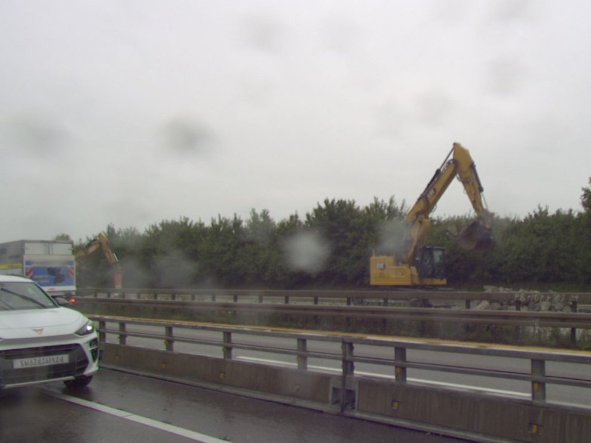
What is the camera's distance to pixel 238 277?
5993 centimetres

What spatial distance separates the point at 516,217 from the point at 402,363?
130ft

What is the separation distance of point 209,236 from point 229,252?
3522 millimetres

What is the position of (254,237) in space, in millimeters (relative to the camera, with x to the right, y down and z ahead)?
(-3965, 1668, 60749)

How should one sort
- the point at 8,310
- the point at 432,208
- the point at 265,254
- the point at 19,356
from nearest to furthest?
the point at 19,356
the point at 8,310
the point at 432,208
the point at 265,254

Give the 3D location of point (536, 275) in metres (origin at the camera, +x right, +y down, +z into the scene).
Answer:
(16.08, 3.45, 38.10)

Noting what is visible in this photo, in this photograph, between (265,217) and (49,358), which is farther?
(265,217)

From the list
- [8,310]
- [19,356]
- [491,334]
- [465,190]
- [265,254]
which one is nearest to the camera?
[19,356]

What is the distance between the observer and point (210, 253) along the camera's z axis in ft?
209

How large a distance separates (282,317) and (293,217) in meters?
38.4

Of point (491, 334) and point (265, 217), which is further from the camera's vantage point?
point (265, 217)

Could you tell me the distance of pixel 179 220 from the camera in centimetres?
7081

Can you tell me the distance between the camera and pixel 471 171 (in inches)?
1143

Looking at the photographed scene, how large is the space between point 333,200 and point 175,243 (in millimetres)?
22763

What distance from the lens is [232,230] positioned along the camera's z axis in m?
62.6

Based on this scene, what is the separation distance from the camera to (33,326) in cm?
841

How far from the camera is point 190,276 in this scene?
6477 centimetres

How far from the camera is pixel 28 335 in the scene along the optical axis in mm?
8264

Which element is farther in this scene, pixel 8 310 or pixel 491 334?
pixel 491 334

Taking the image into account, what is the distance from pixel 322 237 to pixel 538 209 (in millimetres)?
18906

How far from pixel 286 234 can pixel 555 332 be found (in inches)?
1731

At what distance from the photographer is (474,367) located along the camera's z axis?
30.4ft

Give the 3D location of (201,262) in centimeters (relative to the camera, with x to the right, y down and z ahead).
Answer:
(-957, 420, 6312)
